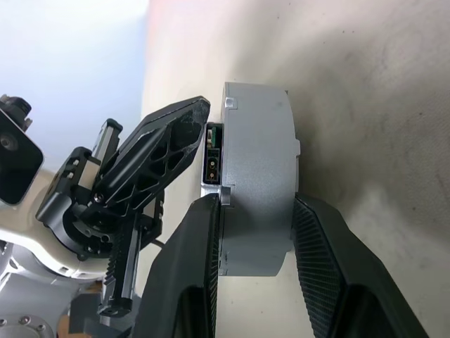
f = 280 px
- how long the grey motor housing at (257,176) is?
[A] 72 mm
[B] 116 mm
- [A]
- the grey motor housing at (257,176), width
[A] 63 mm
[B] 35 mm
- [B]
